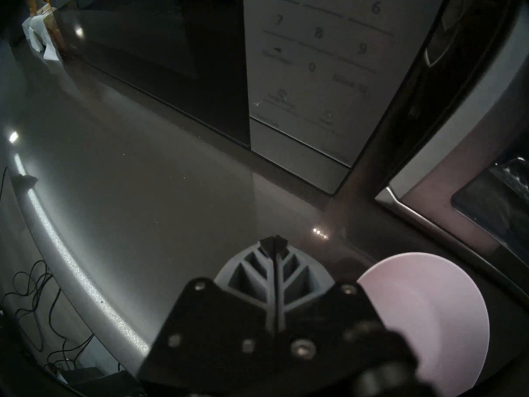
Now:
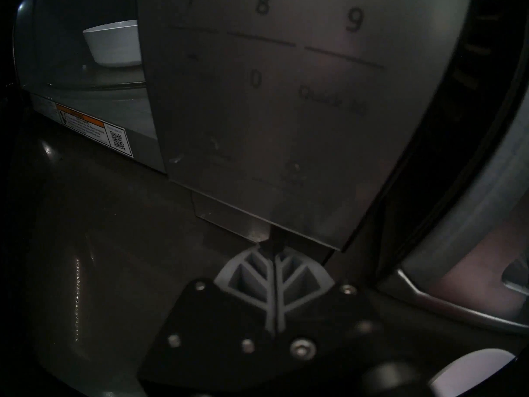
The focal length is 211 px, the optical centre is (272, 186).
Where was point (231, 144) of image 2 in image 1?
[294, 98]
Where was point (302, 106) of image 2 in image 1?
[335, 84]
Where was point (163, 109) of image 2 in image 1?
[254, 73]
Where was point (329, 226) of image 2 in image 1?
[345, 151]
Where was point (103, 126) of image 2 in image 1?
hidden
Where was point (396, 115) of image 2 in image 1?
[380, 94]
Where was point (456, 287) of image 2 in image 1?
[422, 201]
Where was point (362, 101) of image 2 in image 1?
[364, 85]
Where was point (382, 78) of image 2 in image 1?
[374, 76]
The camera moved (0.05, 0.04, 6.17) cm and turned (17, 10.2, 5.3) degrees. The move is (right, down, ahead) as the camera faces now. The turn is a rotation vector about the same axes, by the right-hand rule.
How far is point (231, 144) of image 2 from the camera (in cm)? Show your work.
In image 1: (294, 98)
Lens distortion: small
With the camera's turn undone = (294, 98) rotated by (-17, -10.2, -5.3) degrees = (251, 165)
Shift in y = 165 - 144 = 21 px
Pixels from centre = 165 - 186 = -21 px
Depth = (focal length * move down - pixels from centre * move ahead) / shift = (211 * 0.04 - (-21) * 6.17) / 21 = (8.44 - (-129.57)) / 21 = 138.01 / 21 = 6.6 cm
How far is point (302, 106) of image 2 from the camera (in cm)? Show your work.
In image 1: (335, 84)
Lens distortion: small
With the camera's turn undone = (335, 84) rotated by (-17, -10.2, -5.3) degrees = (286, 152)
Shift in y = 152 - 106 = 46 px
Pixels from centre = 152 - 186 = -34 px
Depth = (focal length * move down - pixels from centre * move ahead) / shift = (211 * 0.04 - (-34) * 6.17) / 46 = (8.44 - (-209.78)) / 46 = 218.22 / 46 = 4.7 cm
